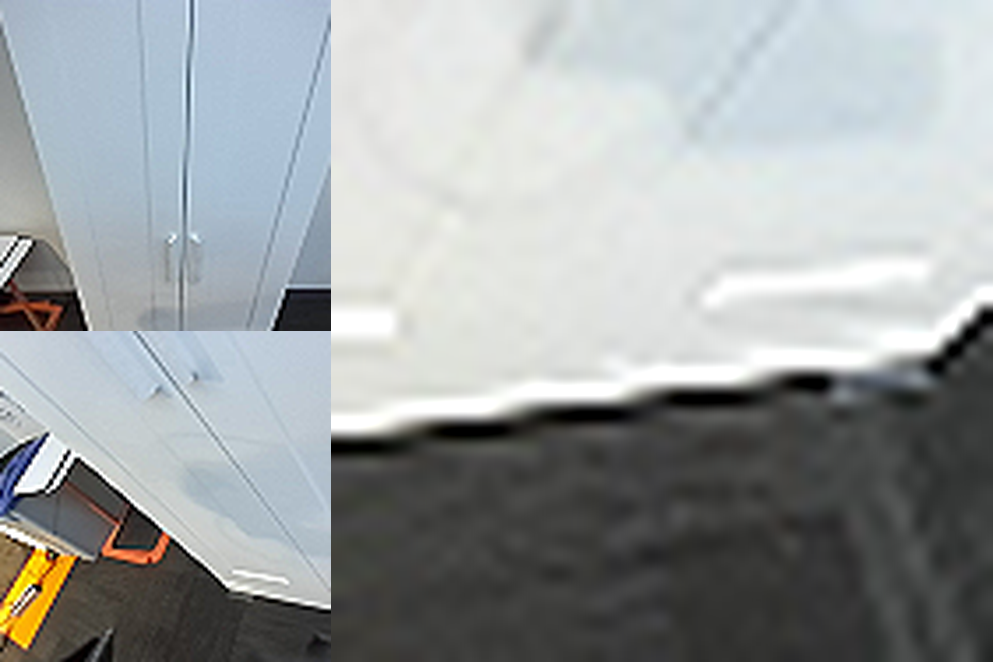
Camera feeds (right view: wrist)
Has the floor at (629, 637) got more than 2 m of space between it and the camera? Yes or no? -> No.
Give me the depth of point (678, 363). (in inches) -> Roughly 44.0 in from the viewpoint.
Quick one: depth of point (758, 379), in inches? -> Estimated at 47.0 in.
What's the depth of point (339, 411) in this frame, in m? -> 1.029 m, roughly.
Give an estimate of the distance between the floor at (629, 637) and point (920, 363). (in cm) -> They're about 36.1 cm apart.
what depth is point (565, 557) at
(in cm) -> The depth is 107.5 cm.
